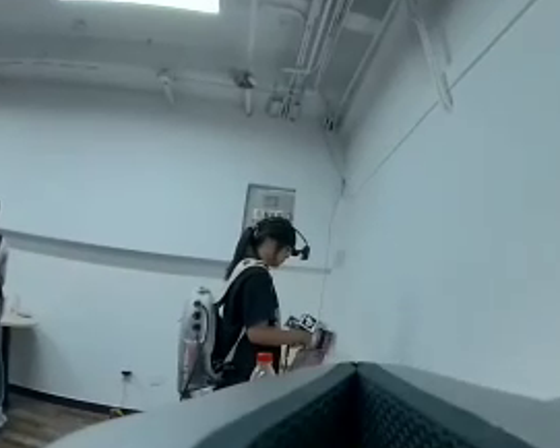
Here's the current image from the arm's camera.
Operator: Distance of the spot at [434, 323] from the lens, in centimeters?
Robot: 127.1 cm
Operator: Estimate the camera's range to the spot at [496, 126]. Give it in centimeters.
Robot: 96.9 cm
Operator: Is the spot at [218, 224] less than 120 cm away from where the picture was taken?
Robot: Nope
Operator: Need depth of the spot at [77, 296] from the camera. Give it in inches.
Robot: 108.7 in
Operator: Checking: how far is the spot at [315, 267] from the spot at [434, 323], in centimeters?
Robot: 170.3 cm
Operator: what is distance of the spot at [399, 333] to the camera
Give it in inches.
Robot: 62.4 in
